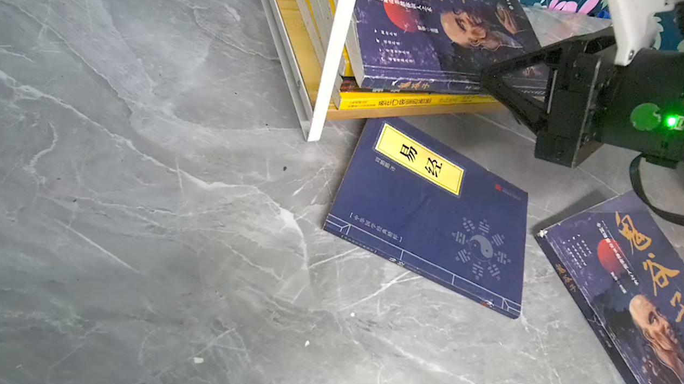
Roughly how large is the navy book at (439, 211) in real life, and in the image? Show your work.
Physical size ~ 18.4 cm
Edge pixels: (348, 168), (524, 251)
Size in the image = sqrt((524 - 348)**2 + (251 - 168)**2) = 195 px
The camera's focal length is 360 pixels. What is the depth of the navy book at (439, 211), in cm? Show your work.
Distance = focal length * physical size / size in the image = 360 * 18.4 / 195 = 34.0 cm
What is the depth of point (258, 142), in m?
0.323
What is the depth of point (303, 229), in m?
0.298
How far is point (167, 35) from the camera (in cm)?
34.5
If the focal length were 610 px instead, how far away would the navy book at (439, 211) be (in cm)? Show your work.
Distance = focal length * physical size / size in the image = 610 * 18.4 / 195 = 57.6 cm
